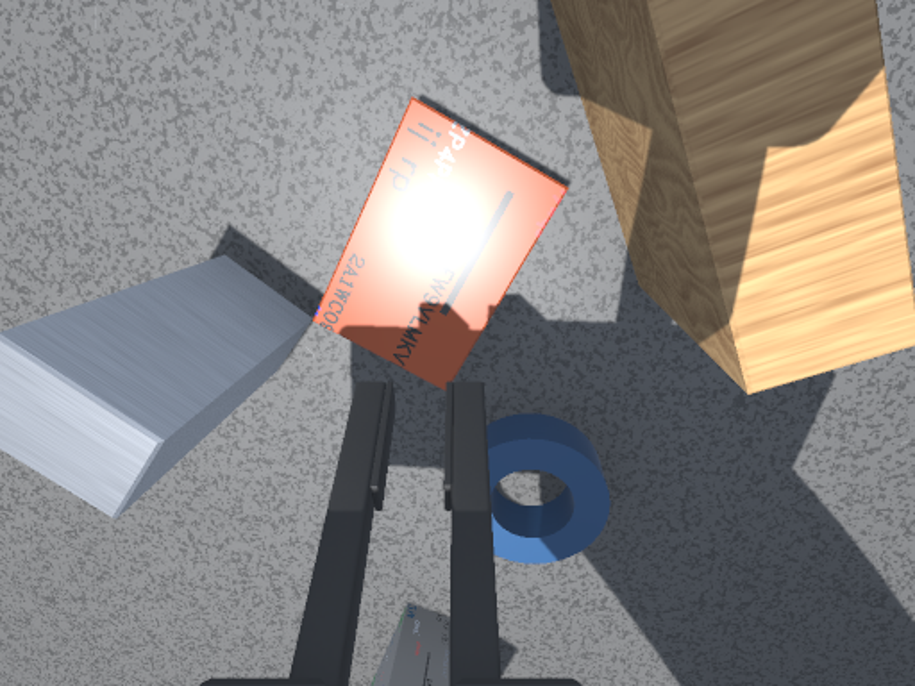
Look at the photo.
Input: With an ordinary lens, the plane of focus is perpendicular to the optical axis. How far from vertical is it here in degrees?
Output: around 68°
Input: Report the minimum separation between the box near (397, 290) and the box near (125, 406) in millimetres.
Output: around 4 mm
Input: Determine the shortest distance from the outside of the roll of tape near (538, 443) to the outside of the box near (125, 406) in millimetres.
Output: around 79 mm
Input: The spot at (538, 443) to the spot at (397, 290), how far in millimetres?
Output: around 75 mm
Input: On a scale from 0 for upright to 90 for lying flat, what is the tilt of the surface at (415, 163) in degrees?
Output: around 90°
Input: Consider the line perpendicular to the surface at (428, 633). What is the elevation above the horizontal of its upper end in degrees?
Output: around 0°
